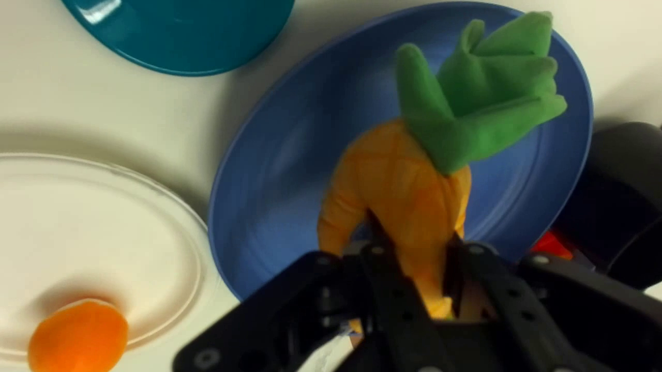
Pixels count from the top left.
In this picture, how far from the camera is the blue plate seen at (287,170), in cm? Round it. It's about 24 centimetres away.
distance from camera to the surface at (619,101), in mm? Close to 285 millimetres.
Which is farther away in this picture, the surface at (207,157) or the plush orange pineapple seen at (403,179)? I think the surface at (207,157).
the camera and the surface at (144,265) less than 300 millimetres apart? Yes
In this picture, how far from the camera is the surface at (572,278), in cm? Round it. Estimated at 11 centimetres.
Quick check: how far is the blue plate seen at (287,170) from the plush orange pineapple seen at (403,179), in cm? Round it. approx 11 centimetres
